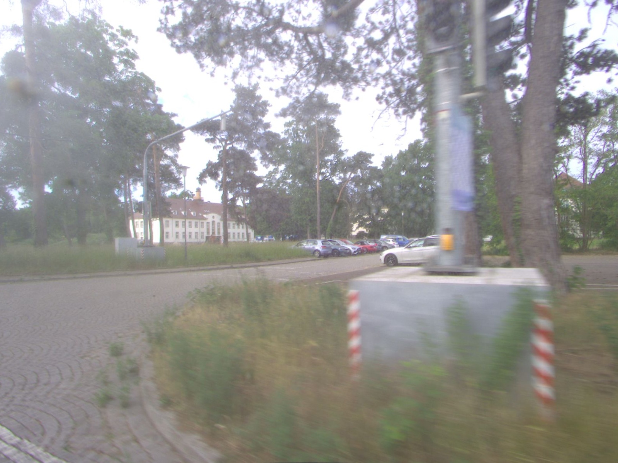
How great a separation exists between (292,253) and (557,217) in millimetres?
22762

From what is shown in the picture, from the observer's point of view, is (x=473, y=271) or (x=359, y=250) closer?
(x=473, y=271)

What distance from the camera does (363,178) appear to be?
78451 mm

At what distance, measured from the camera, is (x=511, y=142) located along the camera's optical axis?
679 cm

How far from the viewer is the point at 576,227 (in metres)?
24.9

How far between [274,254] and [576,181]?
22.2 metres

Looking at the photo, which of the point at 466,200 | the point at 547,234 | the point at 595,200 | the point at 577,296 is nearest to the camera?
the point at 466,200

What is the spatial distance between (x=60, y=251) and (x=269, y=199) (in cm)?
1678

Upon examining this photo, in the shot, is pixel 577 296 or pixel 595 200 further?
pixel 595 200

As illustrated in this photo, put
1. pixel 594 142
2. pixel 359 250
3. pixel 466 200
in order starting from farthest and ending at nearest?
pixel 359 250, pixel 594 142, pixel 466 200

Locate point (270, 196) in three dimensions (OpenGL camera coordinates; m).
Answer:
(-3.34, 2.82, -32.23)

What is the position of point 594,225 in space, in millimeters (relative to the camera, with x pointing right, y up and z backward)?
(18756, 353, -25145)

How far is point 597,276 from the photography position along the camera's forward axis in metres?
11.5

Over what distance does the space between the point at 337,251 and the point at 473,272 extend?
29.6 meters

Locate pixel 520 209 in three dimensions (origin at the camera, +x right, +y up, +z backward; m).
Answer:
(3.58, 0.36, -6.46)

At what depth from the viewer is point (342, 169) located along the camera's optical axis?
7925cm

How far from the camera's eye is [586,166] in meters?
23.7

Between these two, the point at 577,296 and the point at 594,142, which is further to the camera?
the point at 594,142

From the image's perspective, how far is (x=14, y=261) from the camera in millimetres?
17826

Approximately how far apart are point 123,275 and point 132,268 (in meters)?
2.03

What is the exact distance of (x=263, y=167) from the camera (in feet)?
122

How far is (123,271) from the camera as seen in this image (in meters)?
18.2

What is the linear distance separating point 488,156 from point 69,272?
61.5 ft
